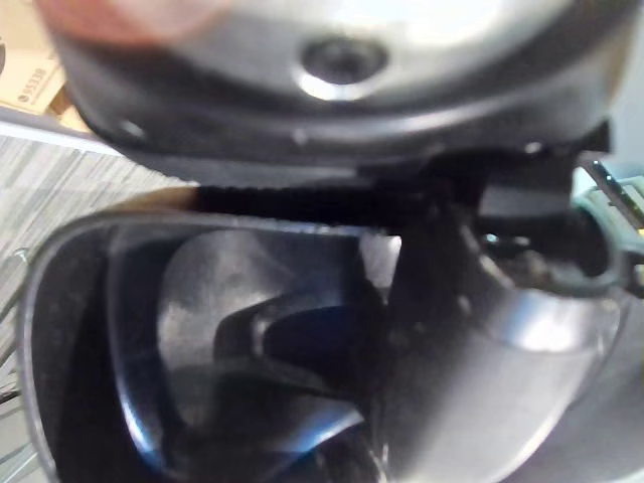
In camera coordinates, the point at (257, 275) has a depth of 4 inches.
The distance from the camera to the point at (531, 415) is 2 inches.
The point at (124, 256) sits 4 inches from the camera.
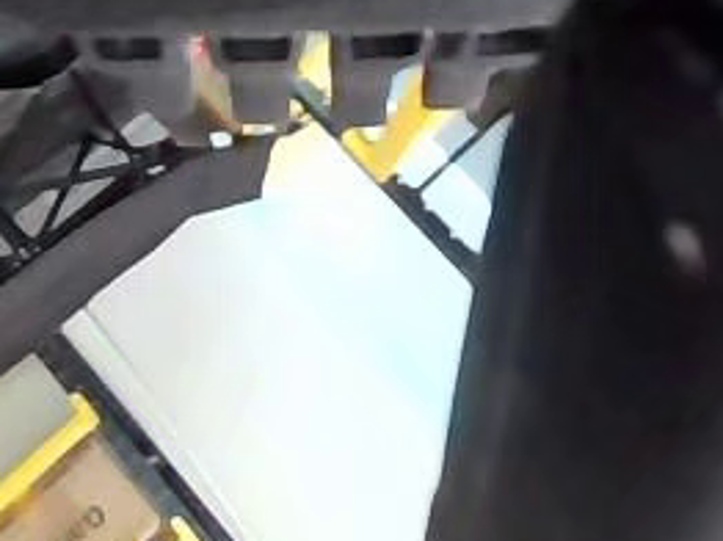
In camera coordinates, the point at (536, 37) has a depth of 3 inches.
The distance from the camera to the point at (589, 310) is 2 inches.
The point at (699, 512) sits 2 inches from the camera.
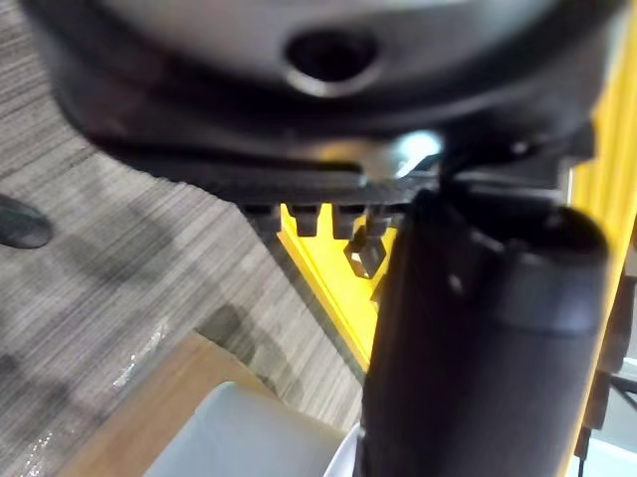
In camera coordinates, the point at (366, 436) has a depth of 3 inches.
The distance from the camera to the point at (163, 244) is 27 inches.
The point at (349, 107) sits 2 inches from the camera.
